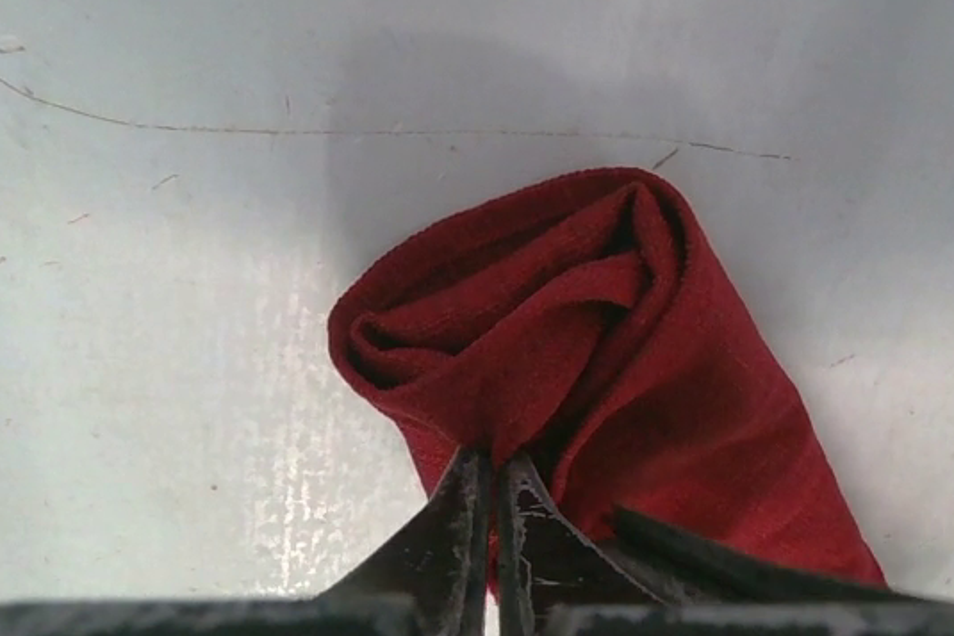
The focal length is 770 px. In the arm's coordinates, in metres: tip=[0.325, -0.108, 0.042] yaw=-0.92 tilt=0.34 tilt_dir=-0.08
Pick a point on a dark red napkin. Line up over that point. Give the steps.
Dark red napkin: pixel (548, 334)
Spot straight below the gripper: (466, 368)
Offset right in the picture ≈ 0.014 m
Offset up in the picture ≈ 0.021 m
Picture right, in the arm's axes = (cos(yaw), sin(yaw)) = (cos(-0.92), sin(-0.92)) = (0.606, -0.796)
Picture up, in the arm's axes = (-sin(yaw), cos(yaw)) = (0.796, 0.606)
Move = offset right × picture right + offset up × picture up = 0.014 × (0.606, -0.796) + 0.021 × (0.796, 0.606) = (0.025, 0.002) m
Goal = tip + move = (0.325, -0.108) + (0.025, 0.002) = (0.350, -0.106) m
Length of the move = √(0.025² + 0.002²) = 0.025 m
Lined up already (within 0.02 m)? 0.025 ≥ 0.02, so no
